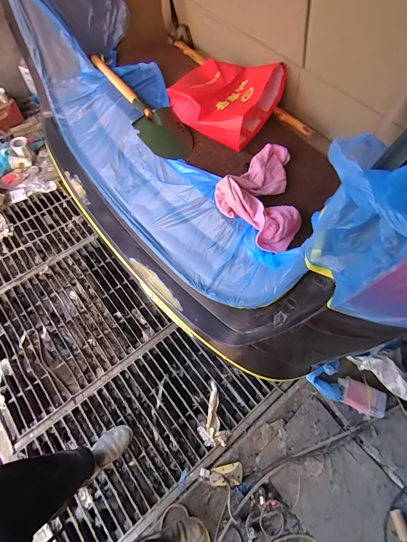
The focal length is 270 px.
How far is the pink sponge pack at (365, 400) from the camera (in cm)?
127.4
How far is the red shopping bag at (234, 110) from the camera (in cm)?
96.6
